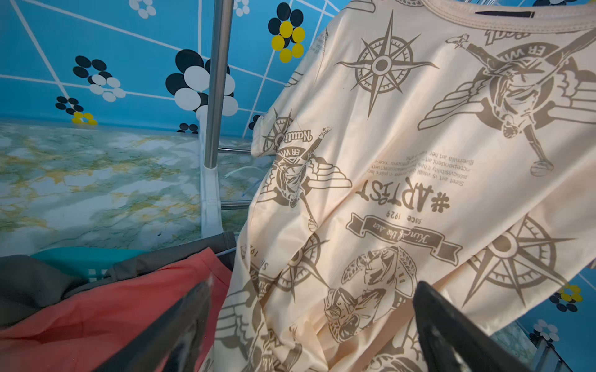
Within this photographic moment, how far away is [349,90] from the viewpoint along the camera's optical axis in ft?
0.891

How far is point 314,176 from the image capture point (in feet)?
0.823

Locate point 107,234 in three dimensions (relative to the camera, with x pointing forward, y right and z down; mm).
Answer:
(325, -313, 87)

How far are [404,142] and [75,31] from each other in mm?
570

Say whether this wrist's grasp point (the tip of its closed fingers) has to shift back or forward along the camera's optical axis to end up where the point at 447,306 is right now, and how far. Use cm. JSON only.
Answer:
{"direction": "back", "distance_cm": 1.8}

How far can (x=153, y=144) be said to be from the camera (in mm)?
471

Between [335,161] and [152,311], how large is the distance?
249mm

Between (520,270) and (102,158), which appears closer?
(520,270)

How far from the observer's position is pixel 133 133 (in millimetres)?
469

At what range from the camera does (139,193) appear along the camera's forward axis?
38.6cm

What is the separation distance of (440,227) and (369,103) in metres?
0.151

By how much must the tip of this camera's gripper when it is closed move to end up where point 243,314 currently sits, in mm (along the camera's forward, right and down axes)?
(111, -64, 79)

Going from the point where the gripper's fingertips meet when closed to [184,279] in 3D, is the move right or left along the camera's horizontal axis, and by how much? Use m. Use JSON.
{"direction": "left", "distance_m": 0.142}

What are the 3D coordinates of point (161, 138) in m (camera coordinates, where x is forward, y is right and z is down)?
(0.493, -0.347, -0.082)

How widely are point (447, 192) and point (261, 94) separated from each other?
517 millimetres

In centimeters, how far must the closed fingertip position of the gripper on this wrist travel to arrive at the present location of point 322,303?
16.5

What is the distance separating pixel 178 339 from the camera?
0.076m

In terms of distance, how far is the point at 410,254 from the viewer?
0.702 feet

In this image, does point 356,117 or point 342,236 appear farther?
point 356,117

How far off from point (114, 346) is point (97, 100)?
474 millimetres

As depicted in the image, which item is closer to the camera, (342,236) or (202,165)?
(342,236)

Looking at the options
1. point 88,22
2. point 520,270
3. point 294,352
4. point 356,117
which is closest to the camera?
point 520,270

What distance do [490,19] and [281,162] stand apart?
0.265 metres

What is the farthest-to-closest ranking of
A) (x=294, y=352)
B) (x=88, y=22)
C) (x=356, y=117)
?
(x=88, y=22)
(x=356, y=117)
(x=294, y=352)

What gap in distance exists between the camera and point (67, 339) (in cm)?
18.3

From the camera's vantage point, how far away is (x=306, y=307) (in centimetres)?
22.0

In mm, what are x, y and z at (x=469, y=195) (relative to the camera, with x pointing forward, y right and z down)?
(199, 154, 19)
